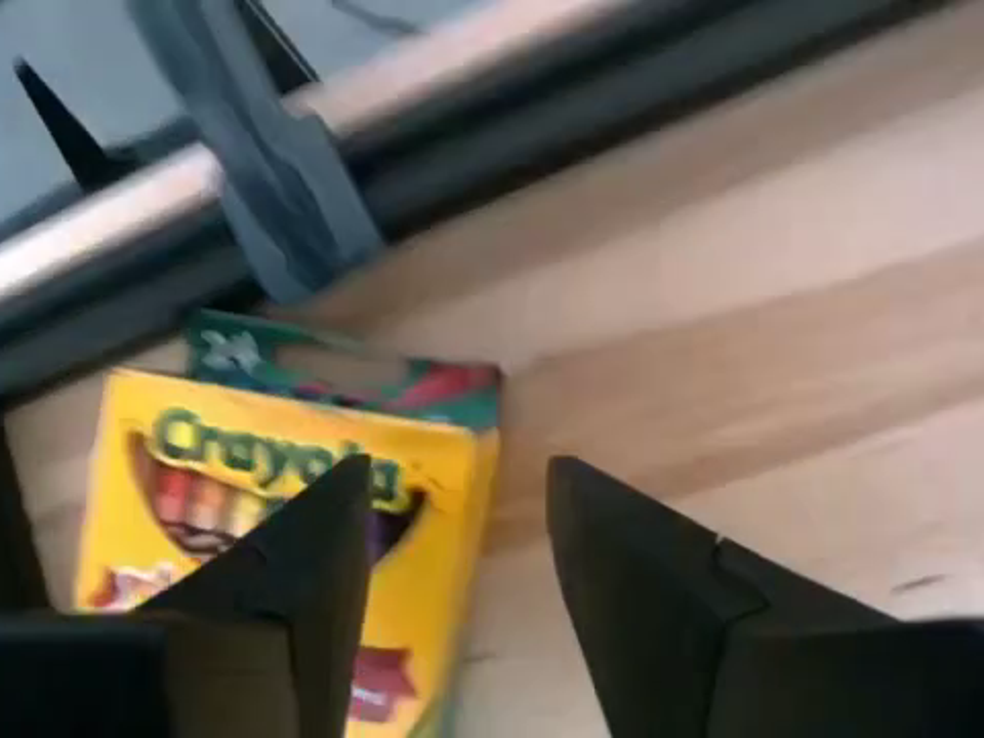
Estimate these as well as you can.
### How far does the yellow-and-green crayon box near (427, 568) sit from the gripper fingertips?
Approx. 0.6 in

